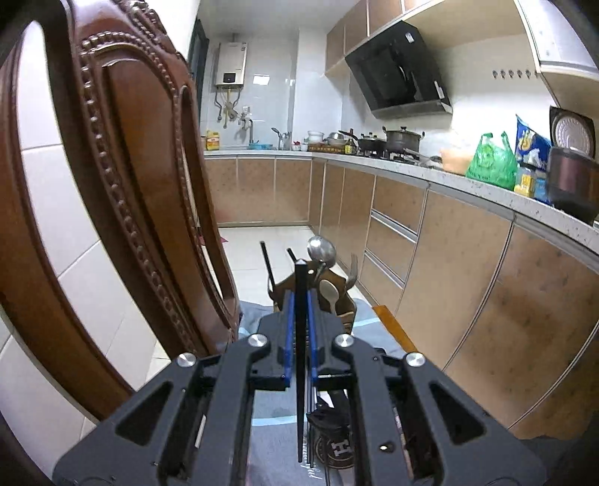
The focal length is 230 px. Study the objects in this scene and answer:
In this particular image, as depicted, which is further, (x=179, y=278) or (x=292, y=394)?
(x=292, y=394)

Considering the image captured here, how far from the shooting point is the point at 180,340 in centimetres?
18.7

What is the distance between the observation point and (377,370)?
0.064 metres

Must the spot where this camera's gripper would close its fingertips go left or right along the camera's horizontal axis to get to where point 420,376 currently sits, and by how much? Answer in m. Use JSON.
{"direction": "right", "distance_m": 0.040}

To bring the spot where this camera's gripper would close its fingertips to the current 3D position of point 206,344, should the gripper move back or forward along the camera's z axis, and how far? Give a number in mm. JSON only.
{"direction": "forward", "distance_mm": 114}

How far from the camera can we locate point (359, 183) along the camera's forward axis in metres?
1.339

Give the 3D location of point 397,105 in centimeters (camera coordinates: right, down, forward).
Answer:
(74.2, -100.8, 143.9)

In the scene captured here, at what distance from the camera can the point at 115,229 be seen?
130mm

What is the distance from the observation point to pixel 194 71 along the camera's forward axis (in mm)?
1738

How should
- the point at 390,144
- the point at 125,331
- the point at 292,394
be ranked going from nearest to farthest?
the point at 292,394 → the point at 125,331 → the point at 390,144

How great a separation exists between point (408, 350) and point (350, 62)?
210.1cm

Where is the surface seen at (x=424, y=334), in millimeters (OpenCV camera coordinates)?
(519, 404, 799)

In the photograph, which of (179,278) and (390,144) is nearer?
(179,278)

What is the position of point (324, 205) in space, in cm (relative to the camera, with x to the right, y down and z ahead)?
(20.6, -27.4, 195.8)

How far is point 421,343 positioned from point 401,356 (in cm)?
54.9

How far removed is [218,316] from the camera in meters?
0.325

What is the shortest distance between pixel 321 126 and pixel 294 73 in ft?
2.375

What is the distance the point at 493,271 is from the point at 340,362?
71.2 cm

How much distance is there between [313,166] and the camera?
7.242ft

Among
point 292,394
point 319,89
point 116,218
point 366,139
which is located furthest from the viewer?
point 319,89

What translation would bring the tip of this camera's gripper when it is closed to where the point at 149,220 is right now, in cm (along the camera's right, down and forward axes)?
(-13.8, -5.1, 4.7)

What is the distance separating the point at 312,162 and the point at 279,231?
765 mm

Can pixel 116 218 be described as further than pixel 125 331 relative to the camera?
No

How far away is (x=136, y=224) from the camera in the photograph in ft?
0.502

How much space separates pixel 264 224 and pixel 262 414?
2143 mm

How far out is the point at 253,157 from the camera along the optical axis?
6.863 feet

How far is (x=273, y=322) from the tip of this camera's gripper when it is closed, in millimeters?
35
